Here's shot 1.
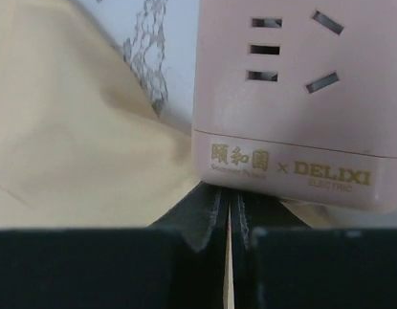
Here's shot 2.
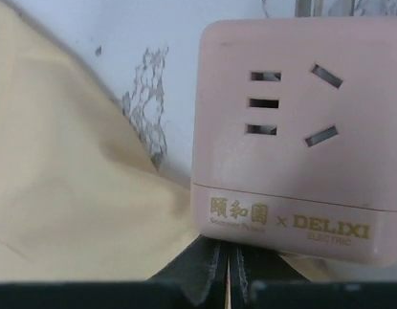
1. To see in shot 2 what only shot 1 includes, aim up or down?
down
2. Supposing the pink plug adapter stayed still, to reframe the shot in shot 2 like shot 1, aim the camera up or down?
down
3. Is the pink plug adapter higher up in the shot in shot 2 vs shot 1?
no
